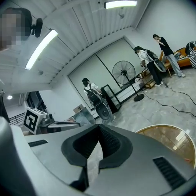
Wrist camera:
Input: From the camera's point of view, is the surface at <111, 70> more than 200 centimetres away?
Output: yes
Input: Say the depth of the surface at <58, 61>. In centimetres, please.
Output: 182.0 centimetres
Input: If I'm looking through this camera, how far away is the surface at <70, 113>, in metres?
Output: 2.871 metres
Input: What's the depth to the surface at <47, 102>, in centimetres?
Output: 298.0 centimetres
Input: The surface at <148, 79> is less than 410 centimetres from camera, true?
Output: yes
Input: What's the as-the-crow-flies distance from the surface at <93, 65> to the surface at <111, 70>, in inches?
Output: 33.8 inches
